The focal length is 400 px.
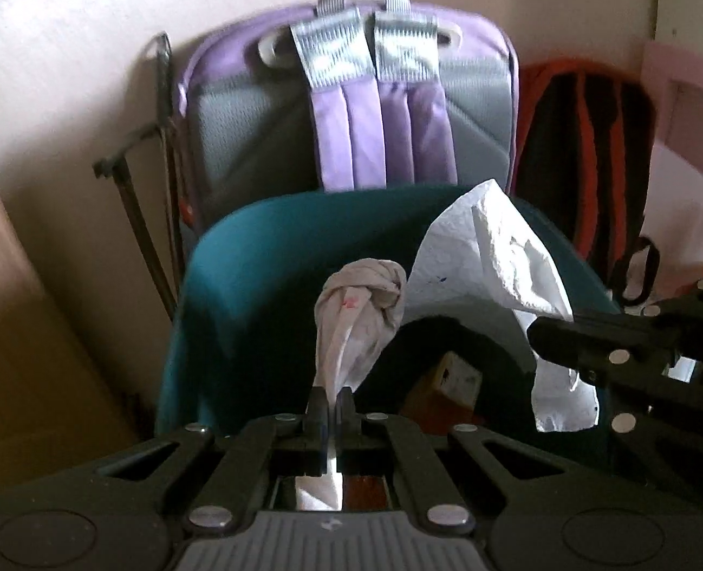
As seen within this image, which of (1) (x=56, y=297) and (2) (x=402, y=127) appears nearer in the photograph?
(2) (x=402, y=127)

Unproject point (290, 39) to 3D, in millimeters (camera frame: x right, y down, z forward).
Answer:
(-40, -170, 241)

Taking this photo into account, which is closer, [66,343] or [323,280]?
[323,280]

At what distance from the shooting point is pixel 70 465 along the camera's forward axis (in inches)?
26.77

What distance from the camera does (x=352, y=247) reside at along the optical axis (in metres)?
0.302

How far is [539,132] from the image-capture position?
0.441 m

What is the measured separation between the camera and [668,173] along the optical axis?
23.88 inches

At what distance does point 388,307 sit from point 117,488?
12.2 centimetres

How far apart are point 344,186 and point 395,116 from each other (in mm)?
67

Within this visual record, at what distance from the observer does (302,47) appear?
241 mm

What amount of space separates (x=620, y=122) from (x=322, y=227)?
18.47 inches

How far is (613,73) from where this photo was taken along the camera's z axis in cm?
41.5

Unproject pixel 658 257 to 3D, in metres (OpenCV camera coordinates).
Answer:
(0.490, -0.050, 0.508)

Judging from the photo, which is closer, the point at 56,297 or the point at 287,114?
the point at 287,114

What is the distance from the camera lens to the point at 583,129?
44.4 cm

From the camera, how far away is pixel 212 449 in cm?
8.4

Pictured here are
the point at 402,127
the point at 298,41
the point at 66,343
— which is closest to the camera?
the point at 298,41

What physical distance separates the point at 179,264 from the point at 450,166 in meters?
0.360

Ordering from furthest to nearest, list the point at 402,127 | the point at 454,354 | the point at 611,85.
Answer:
the point at 611,85, the point at 454,354, the point at 402,127

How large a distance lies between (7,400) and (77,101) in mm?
540

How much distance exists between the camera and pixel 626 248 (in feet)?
1.714

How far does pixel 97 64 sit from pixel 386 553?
0.552m

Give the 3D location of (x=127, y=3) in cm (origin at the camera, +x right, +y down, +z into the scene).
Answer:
(-25.7, -33.7, 33.6)
